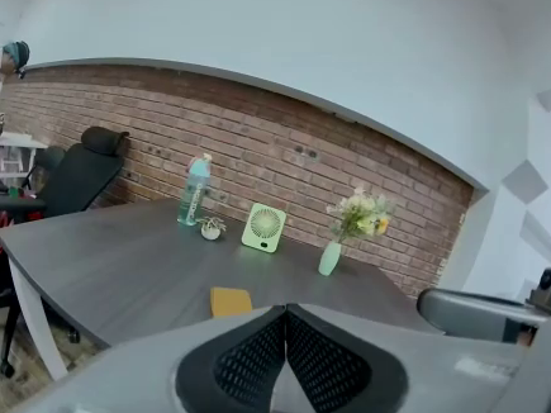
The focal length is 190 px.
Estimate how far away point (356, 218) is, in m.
0.60
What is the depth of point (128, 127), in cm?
89.9
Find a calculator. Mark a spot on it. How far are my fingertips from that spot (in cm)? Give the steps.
Where the fingertips would meet: pixel (301, 299), depth ≈ 11.0 cm
Calculator: pixel (229, 302), depth ≈ 33.6 cm
Forward = object depth - fingertip depth = 33.6 - 11.0 = 22.6 cm
Right of the fingertips ≈ -12.0 cm
Down from the fingertips ≈ 12.0 cm
Total distance = sqrt(forward^2 + right^2 + down^2) = sqrt(22.6^2 + (-12.0)^2 + 12.0^2) = 28.3 cm
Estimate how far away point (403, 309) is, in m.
0.57
